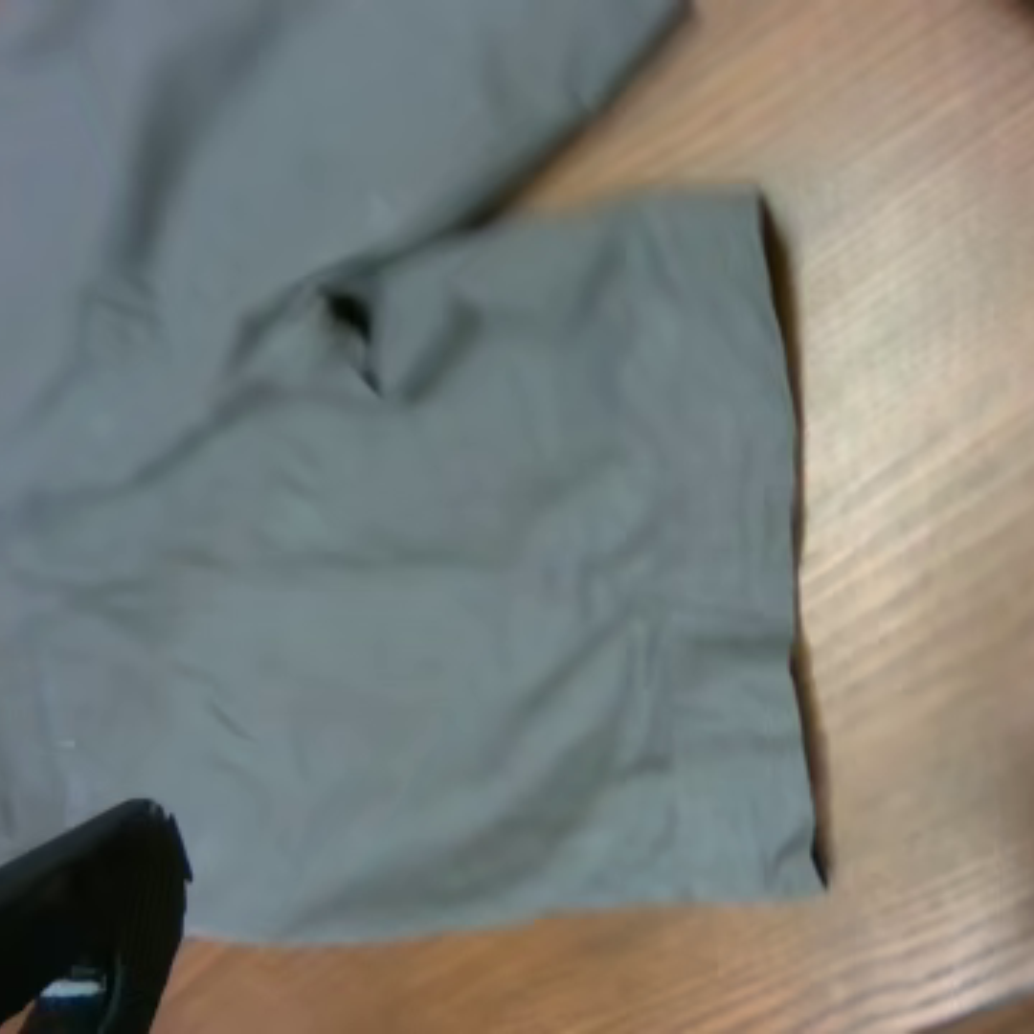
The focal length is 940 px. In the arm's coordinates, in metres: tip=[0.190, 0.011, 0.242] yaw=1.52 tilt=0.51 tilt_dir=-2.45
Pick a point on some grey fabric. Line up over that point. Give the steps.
Grey fabric: at (334, 469)
Where the gripper would land: (876, 573)
Offset right in the image ≈ -0.241 m
Offset up in the image ≈ 0.035 m
Image right, in the arm's axes = (cos(yaw), sin(yaw)) = (cos(1.52), sin(1.52)) = (0.051, 0.999)
Image up, in the arm's axes = (-sin(yaw), cos(yaw)) = (-0.999, 0.051)
Move = offset right × image right + offset up × image up = -0.241 × (0.051, 0.999) + 0.035 × (-0.999, 0.051) = (-0.047, -0.239) m
New position = tip + move = (0.190, 0.011) + (-0.047, -0.239) = (0.143, -0.228) m
Distance to move = √((-0.047)² + (-0.239)²) = 0.244 m
Lined up to begin with (within 0.02 m)? 0.244 ≥ 0.02, so no
